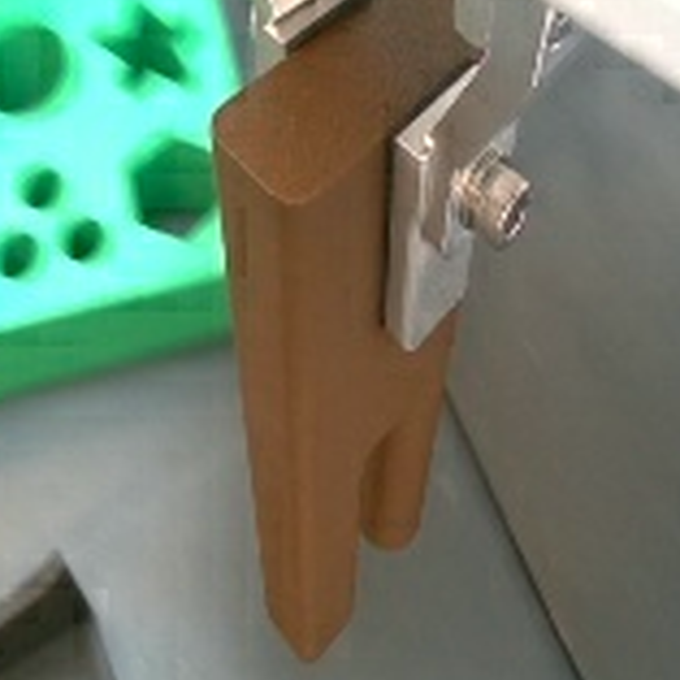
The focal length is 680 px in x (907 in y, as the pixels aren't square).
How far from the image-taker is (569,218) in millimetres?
351

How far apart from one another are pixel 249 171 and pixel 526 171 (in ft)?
0.921

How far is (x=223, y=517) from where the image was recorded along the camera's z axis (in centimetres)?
34.7

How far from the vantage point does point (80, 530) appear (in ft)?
1.092

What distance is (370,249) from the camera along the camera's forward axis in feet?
0.427

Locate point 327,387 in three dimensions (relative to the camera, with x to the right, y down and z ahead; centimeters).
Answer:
(-0.3, 0.8, 14.4)

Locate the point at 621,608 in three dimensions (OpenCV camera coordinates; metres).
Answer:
(0.139, 0.100, 0.328)

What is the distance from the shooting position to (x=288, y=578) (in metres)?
0.197

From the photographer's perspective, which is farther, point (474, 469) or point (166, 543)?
point (474, 469)

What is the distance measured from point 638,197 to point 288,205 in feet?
0.900

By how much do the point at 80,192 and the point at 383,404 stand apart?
237mm

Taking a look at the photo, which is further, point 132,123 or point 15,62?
point 15,62

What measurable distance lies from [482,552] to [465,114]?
11.09 inches

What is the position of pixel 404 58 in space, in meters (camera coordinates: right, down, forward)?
(0.012, -0.039, 0.126)

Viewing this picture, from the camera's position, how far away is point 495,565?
36.1cm

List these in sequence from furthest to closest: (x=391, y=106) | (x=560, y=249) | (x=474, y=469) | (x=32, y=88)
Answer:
(x=32, y=88) → (x=474, y=469) → (x=560, y=249) → (x=391, y=106)

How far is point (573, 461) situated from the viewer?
344 millimetres

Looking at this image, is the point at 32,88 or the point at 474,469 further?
the point at 32,88

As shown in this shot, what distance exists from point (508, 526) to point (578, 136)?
15.8 cm

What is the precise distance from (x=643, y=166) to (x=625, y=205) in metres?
0.016

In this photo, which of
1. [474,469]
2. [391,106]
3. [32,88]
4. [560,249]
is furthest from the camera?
[32,88]

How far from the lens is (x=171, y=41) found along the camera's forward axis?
399mm

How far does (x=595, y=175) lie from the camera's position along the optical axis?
345 mm
